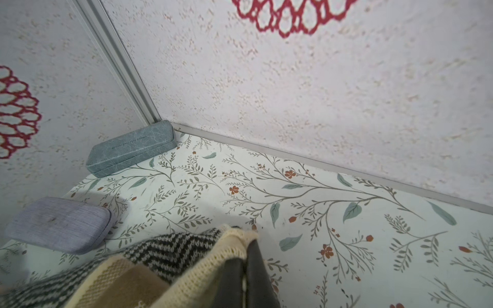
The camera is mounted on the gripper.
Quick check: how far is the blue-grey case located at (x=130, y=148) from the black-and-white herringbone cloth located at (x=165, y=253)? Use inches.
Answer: 9.4 inches
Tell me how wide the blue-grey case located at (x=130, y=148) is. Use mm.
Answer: 68 millimeters
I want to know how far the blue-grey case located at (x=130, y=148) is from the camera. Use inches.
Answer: 13.6 inches
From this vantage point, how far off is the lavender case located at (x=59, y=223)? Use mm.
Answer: 236 millimeters
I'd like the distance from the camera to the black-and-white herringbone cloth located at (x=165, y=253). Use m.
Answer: 0.187 meters
